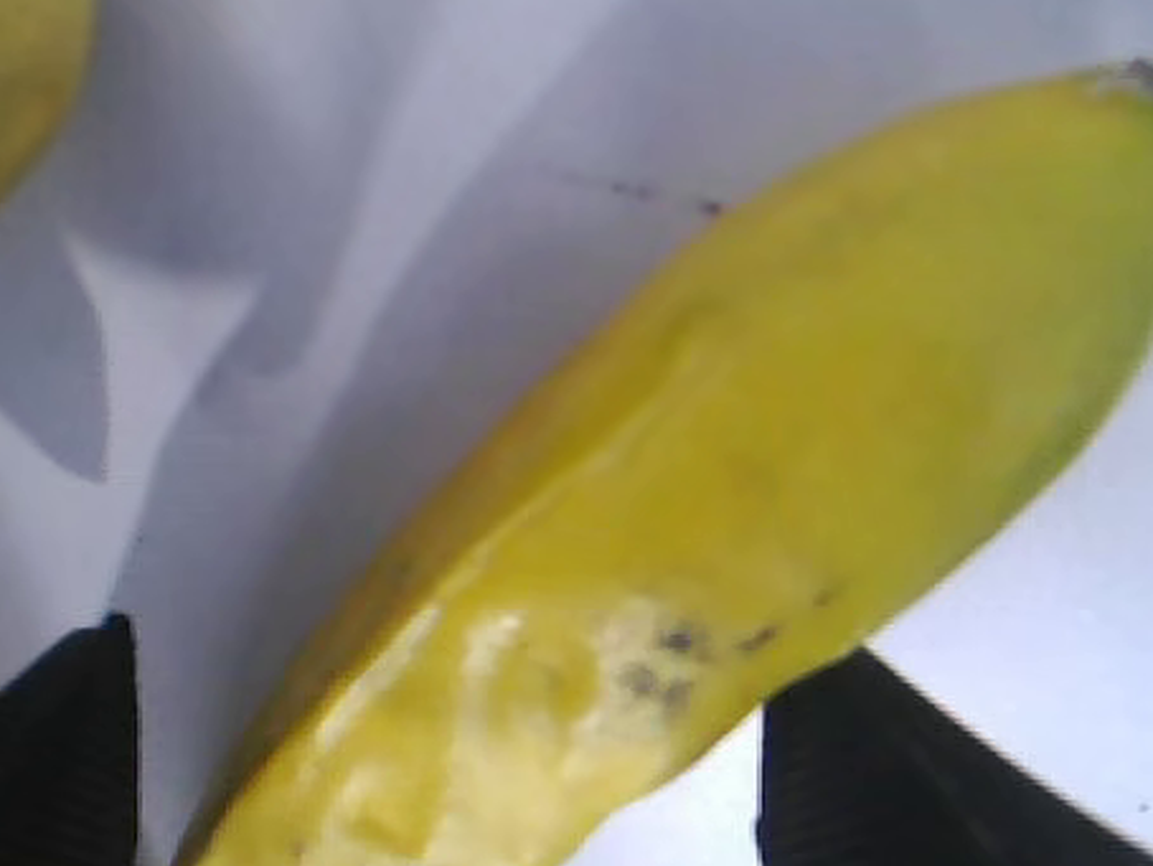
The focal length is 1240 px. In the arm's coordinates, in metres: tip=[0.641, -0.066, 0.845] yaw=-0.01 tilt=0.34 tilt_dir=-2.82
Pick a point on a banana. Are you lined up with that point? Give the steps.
Banana: at (857, 374)
Going straight down, the gripper lands at: (440, 702)
Gap right in the picture ≈ 0.033 m
Gap up in the picture ≈ 0.042 m
Picture right, in the arm's axes = (cos(yaw), sin(yaw)) = (cos(-0.01), sin(-0.01)) = (1.000, -0.010)
Picture up, in the arm's axes = (-sin(yaw), cos(yaw)) = (0.010, 1.000)
Move = gap right × picture right + gap up × picture up = 0.033 × (1.000, -0.010) + 0.042 × (0.010, 1.000) = (0.033, 0.042) m
Goal = tip + move = (0.641, -0.066) + (0.033, 0.042) = (0.674, -0.024) m
Distance to move = √(0.033² + 0.042²) = 0.053 m
Lined up (within 0.02 m)? 0.053 ≥ 0.02, so no
